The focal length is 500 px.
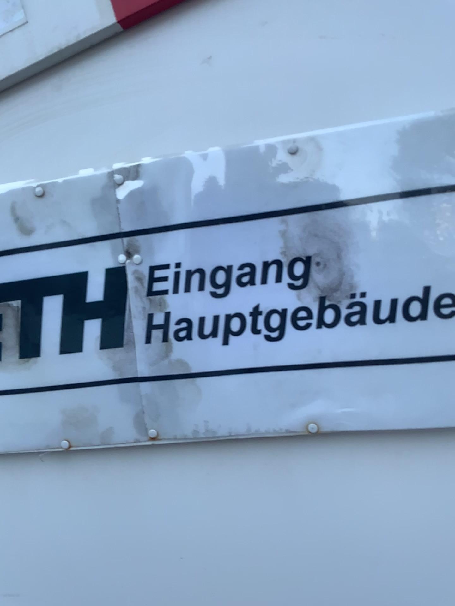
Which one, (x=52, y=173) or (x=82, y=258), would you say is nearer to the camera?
(x=82, y=258)

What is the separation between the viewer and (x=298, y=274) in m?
0.51

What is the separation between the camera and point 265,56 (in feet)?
1.85

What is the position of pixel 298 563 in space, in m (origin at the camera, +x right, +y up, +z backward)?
(0.08, -0.29, -0.54)

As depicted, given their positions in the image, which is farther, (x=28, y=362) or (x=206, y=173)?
(x=28, y=362)

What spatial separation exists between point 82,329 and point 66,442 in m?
0.14

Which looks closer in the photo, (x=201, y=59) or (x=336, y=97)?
(x=336, y=97)

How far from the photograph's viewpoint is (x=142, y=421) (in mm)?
554

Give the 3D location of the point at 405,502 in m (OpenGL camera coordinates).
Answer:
(0.19, -0.22, -0.53)

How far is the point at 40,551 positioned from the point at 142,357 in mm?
284

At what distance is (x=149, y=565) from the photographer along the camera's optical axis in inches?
22.7

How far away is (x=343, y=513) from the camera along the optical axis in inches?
21.1

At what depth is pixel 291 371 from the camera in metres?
0.52

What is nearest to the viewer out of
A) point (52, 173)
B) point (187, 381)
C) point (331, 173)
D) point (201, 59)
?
point (331, 173)

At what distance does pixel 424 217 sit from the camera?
491mm

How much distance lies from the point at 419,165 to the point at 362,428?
27 centimetres

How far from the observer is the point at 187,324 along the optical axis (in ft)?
1.76

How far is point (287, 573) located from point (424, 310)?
32cm

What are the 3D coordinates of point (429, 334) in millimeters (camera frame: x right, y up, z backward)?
(199, -37, -495)

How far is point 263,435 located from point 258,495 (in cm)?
7

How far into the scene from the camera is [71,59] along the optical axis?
1.98 feet

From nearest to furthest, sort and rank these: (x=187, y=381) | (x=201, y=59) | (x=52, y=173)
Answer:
1. (x=187, y=381)
2. (x=201, y=59)
3. (x=52, y=173)

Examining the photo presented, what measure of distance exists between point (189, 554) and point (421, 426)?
0.96ft
